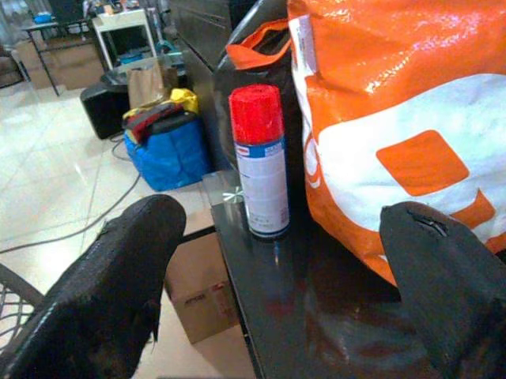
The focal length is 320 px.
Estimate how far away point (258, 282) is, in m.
0.403
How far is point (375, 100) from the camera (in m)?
0.250
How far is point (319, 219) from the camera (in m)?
0.395
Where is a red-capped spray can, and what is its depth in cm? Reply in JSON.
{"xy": [259, 162], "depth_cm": 37.2}
